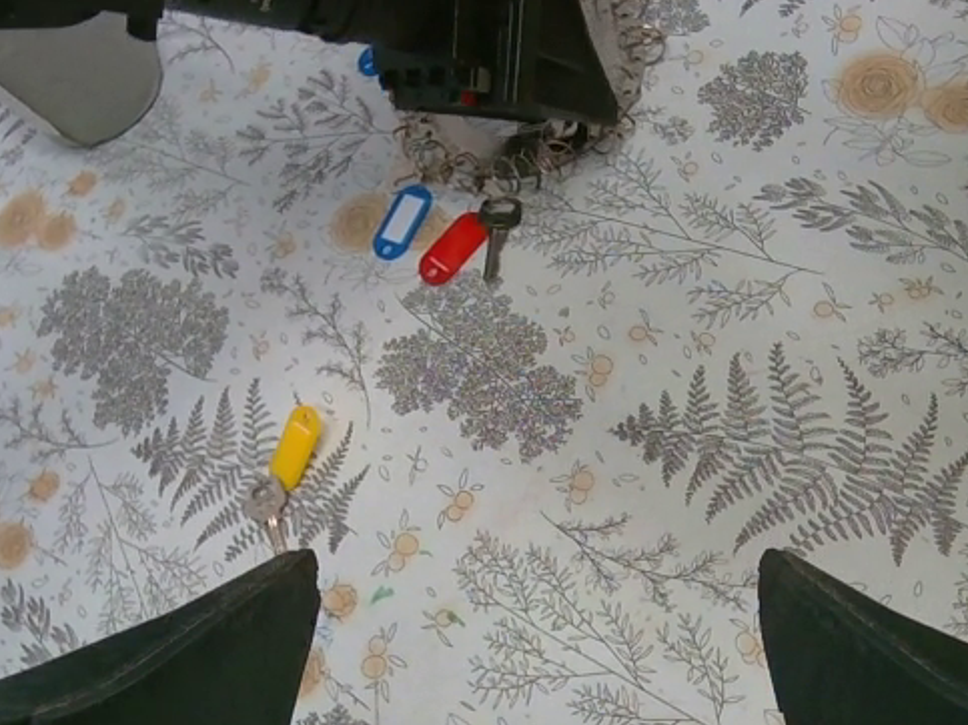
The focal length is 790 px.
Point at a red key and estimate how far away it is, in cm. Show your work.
Position in the image: (463, 239)
Edge pixels: (424, 280), (478, 221)
Span in the image = sqrt((478 - 424)^2 + (280 - 221)^2) = 80 px
Actual span: about 4.5 cm
Distance from the camera = focal length * actual span / span in the image = 790 * 4.5 / 80 = 44.4 cm
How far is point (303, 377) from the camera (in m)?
0.442
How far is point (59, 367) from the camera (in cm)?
49.8
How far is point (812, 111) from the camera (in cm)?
40.2
